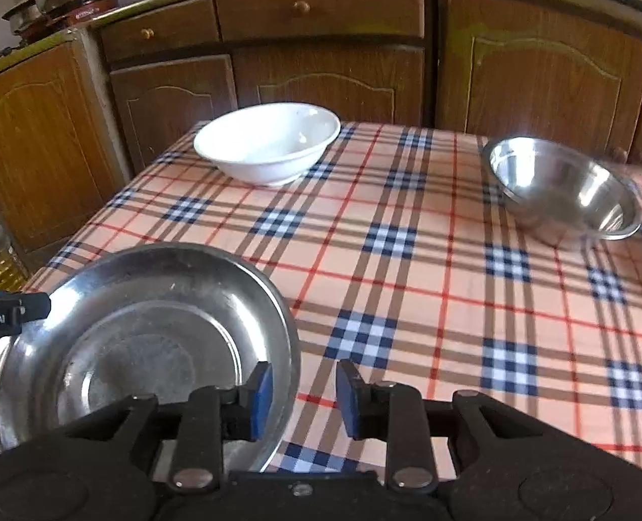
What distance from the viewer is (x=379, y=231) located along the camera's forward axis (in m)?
0.315

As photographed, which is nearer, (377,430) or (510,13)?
(377,430)

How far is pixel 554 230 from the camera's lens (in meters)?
0.270

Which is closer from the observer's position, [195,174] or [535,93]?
[195,174]

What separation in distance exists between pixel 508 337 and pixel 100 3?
1196mm

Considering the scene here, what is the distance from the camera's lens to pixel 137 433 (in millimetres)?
64

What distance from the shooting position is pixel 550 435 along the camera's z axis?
61 millimetres

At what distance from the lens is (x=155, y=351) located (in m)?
0.202

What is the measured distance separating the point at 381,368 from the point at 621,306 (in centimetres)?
21.6

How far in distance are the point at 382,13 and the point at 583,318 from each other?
0.512 meters

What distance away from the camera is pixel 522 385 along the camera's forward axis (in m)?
0.200

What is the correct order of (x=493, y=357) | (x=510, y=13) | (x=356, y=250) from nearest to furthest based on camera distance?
(x=493, y=357) < (x=356, y=250) < (x=510, y=13)

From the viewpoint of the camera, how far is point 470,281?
0.879ft

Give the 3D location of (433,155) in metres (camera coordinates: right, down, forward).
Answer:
(0.130, -0.122, 0.413)

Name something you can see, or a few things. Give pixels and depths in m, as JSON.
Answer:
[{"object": "large steel plate", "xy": [140, 329], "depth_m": 0.210}, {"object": "steel bowl", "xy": [558, 188], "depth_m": 0.332}]

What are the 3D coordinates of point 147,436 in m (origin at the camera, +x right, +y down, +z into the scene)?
(-0.037, 0.038, 0.068)

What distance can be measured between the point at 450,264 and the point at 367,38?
0.459 meters

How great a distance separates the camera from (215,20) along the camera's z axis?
58.1 centimetres
